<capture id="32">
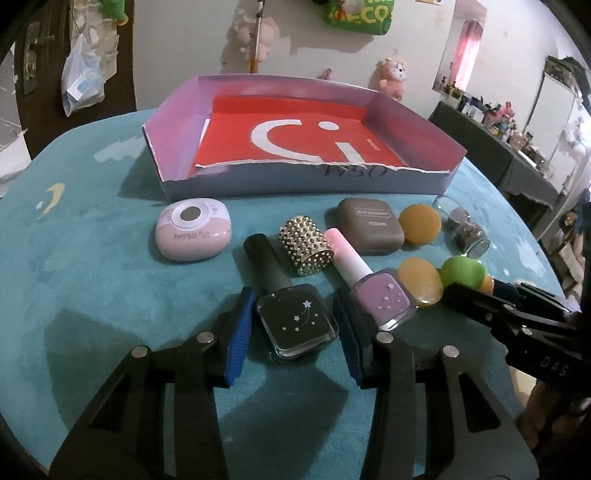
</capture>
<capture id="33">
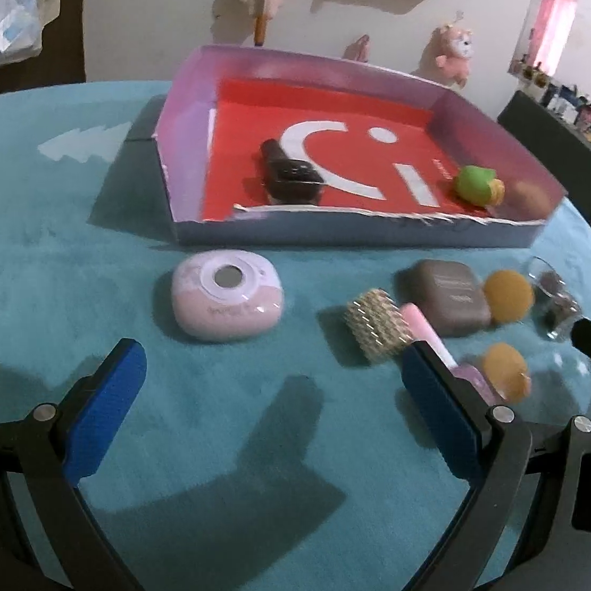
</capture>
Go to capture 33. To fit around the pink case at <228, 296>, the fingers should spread 2.0 inches.
